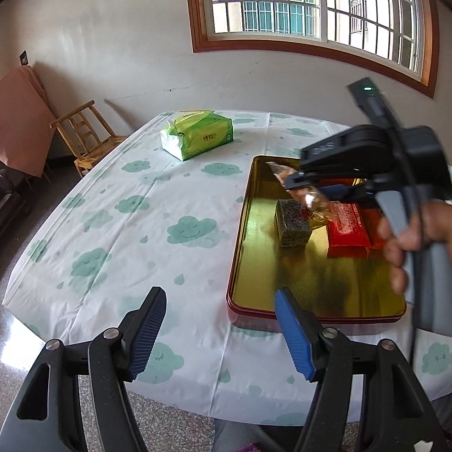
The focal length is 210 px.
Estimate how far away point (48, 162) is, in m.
1.794
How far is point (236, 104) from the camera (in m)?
1.147
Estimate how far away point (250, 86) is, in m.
1.034
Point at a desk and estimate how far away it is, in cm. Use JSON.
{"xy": [138, 222], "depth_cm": 30.1}
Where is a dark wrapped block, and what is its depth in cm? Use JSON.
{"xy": [293, 222], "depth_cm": 24.1}
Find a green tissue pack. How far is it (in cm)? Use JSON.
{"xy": [197, 134], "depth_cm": 38.8}
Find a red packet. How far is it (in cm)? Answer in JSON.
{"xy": [348, 227], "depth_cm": 24.6}
